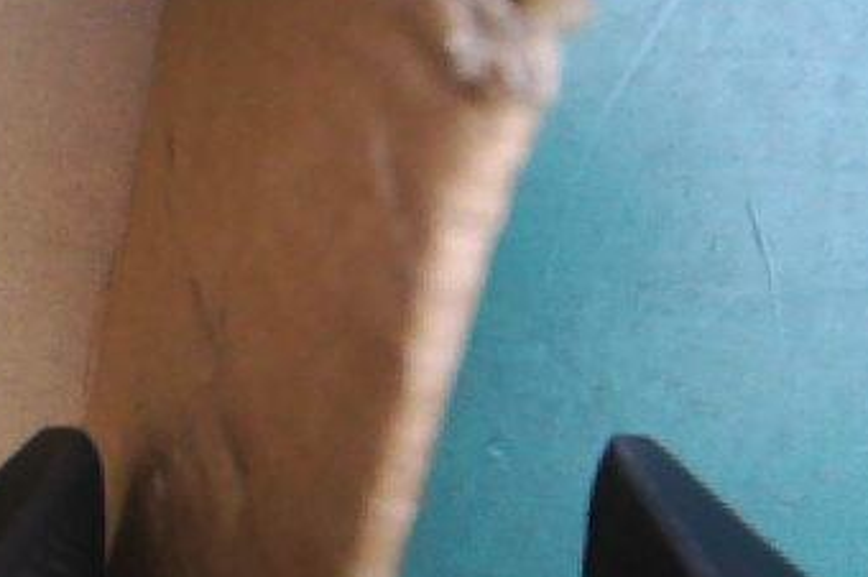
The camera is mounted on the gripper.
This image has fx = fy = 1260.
Question: you're the gripper. is the box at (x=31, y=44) less than 40 mm from your fingertips? Yes or no?
Answer: No.

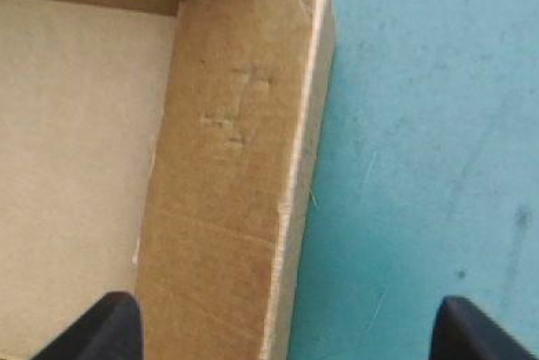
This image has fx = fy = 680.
Question: you're the gripper. is the box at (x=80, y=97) less than 370 mm from your fingertips? Yes or no?
Answer: Yes.

